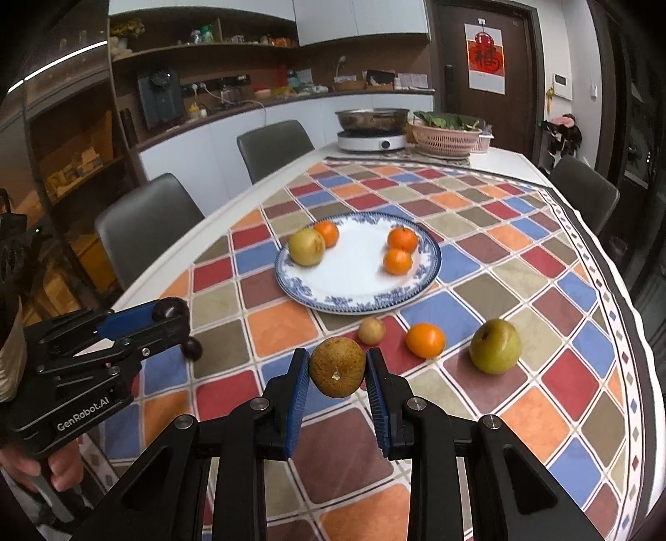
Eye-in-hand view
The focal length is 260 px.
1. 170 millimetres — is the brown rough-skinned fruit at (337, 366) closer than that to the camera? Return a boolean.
true
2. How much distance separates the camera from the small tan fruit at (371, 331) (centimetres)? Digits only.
23.0
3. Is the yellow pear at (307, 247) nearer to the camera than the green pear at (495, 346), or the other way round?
green pear
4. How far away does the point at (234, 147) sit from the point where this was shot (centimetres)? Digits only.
109.3
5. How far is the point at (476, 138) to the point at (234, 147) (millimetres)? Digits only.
1095
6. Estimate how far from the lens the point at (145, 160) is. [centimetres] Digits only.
69.0
